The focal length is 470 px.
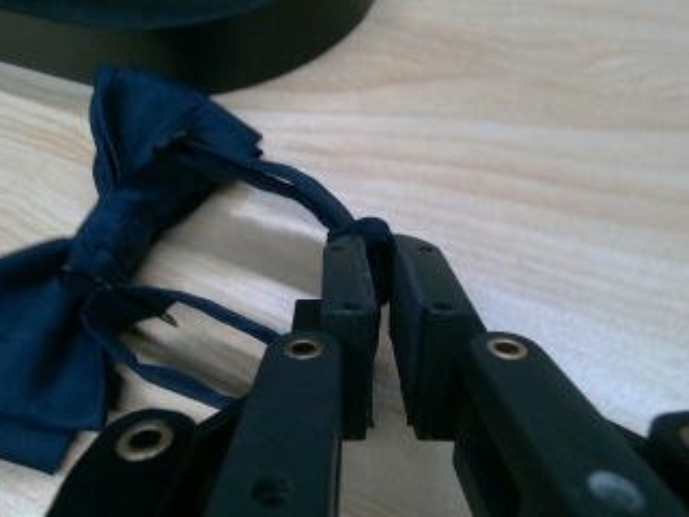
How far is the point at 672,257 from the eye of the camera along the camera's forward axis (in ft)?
0.422

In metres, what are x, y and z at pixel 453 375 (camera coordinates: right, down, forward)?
(0.018, 0.019, 0.077)

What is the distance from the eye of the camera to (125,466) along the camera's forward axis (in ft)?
0.175

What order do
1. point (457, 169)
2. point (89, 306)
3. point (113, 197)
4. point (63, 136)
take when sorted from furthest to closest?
point (63, 136)
point (457, 169)
point (113, 197)
point (89, 306)

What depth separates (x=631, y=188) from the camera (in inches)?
5.55

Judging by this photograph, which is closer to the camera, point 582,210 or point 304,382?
point 304,382

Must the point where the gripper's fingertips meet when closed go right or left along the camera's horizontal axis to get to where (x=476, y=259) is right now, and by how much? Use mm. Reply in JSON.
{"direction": "right", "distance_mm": 30}

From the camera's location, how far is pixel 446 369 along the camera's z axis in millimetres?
78

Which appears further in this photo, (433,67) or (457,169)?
(433,67)

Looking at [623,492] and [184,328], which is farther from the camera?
[184,328]

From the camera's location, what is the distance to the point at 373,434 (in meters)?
0.114

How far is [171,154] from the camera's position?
0.134m

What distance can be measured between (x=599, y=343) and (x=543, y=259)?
2.6cm

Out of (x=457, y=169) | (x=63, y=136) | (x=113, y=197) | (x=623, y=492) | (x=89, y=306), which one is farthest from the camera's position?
(x=63, y=136)

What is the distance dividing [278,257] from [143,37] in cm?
8.8

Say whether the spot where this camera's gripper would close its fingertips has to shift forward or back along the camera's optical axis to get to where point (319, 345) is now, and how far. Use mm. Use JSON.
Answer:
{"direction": "back", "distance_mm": 41}

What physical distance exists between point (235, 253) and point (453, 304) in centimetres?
8.1

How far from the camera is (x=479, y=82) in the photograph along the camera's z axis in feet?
0.555

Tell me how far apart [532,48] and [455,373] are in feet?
0.491

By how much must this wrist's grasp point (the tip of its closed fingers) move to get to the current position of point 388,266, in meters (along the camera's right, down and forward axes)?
(0.003, -0.005, -0.003)

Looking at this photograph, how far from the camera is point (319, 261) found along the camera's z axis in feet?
0.440

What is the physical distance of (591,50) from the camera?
0.173m

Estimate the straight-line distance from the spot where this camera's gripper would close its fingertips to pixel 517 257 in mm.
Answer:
46

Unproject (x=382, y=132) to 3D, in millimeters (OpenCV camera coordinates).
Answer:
(13, -43, 161)

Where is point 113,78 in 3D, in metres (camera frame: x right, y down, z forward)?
(-0.077, -0.060, 0.155)

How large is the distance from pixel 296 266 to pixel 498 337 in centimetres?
7.4

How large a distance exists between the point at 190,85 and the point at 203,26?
0.081ft
